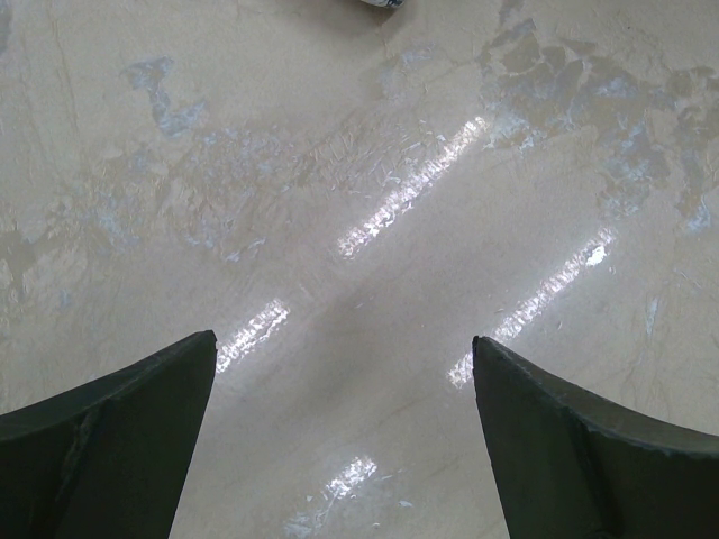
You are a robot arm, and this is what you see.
**Question:** Could you tell me how far apart the spot at (382, 432) and the spot at (148, 136) really are?
[1] 23.9 centimetres [2] 42.9 centimetres [3] 77.1 centimetres
**Answer:** [1]

**Question:** What's the 3D distance the spot at (447, 38) to the spot at (260, 71)?
[1] 8.5 centimetres [2] 12.5 centimetres
**Answer:** [2]

**Question:** Distance from the spot at (456, 280) to the spot at (483, 189)?
[1] 9.9 centimetres [2] 3.8 centimetres [3] 2.3 centimetres [4] 6.1 centimetres
**Answer:** [4]

**Question:** Please tell me the depth of the spot at (148, 136) as seen from the camera.
[1] 53.5 centimetres [2] 27.9 centimetres
**Answer:** [2]

